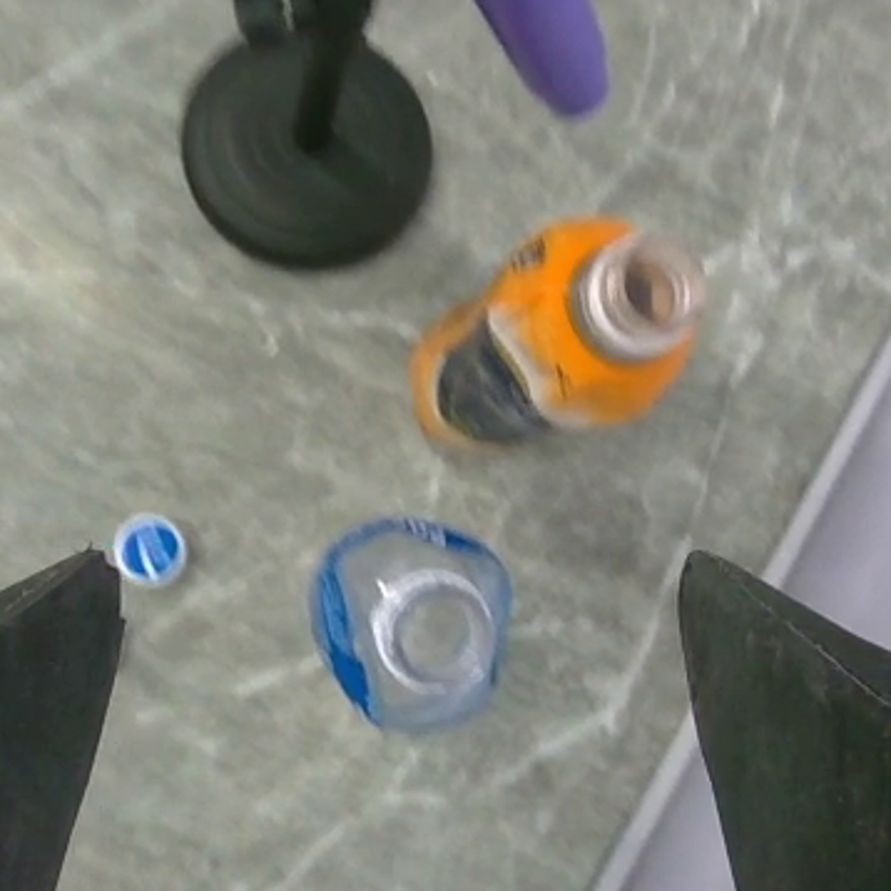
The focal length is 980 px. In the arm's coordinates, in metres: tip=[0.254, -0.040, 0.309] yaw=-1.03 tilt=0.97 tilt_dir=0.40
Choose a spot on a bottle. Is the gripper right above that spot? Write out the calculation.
Bottle: at (576, 339)
Where the gripper would land: (324, 557)
Gap right in the picture ≈ 0.068 m
Gap up in the picture ≈ 0.061 m
Picture right, in the arm's axes = (cos(yaw), sin(yaw)) = (cos(-1.03), sin(-1.03)) = (0.515, -0.857)
Picture up, in the arm's axes = (-sin(yaw), cos(yaw)) = (0.857, 0.515)
Move = gap right × picture right + gap up × picture up = 0.068 × (0.515, -0.857) + 0.061 × (0.857, 0.515) = (0.087, -0.027) m
Goal = tip + move = (0.254, -0.040) + (0.087, -0.027) = (0.341, -0.067) m
Length of the move = √(0.087² + (-0.027)²) = 0.091 m
Lined up (within 0.02 m)? 0.091 ≥ 0.02, so no
